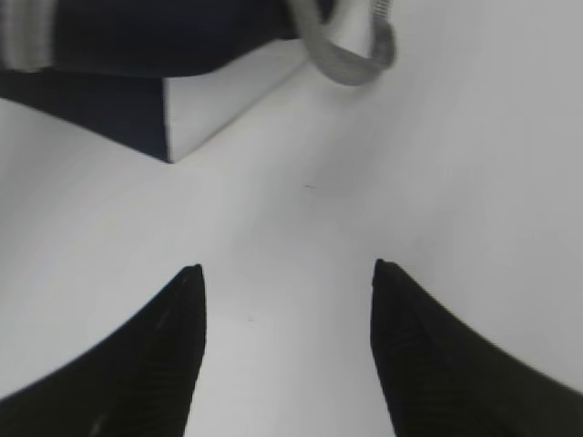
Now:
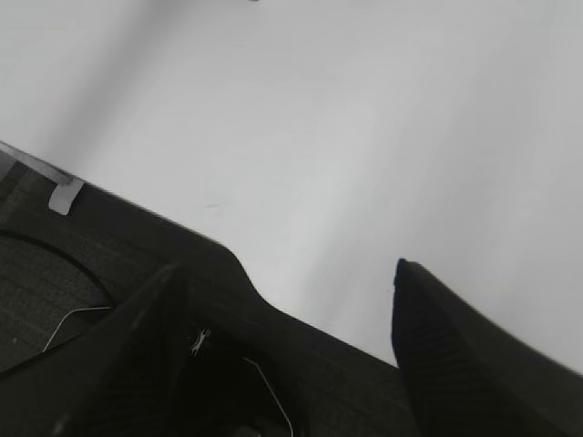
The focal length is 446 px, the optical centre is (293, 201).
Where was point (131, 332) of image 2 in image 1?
on the gripper
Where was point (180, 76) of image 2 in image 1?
[51, 284]
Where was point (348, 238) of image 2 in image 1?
out of view
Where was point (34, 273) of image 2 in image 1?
out of view
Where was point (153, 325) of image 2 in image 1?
on the gripper
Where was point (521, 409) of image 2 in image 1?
on the gripper
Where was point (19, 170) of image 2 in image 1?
out of view
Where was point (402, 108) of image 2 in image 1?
[342, 360]
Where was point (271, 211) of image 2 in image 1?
out of view
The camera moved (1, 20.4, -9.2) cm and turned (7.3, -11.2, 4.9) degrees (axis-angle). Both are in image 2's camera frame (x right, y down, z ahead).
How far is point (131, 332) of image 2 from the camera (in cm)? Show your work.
Same point in image 1: it moves with the camera, so can't triangulate
Depth ≈ 8.4 cm
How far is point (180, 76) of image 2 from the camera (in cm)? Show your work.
Same point in image 1: (51, 284)
Lens distortion: small
Corrected for the turn = (51, 284) rotated by (-7.3, 11.2, -4.9) degrees = (158, 352)
Disparity in y = 352 − 76 = 276 px
Pixels from centre = 352 − 201 = 151 px
Depth = (focal length × move down − pixels from centre × move ahead) / disparity = (446 × 20.4 − 151 × (-9.2)) / 276 = (9098.4 − (-1389.2)) / 276 = 10487.6 / 276 = 38.0 cm
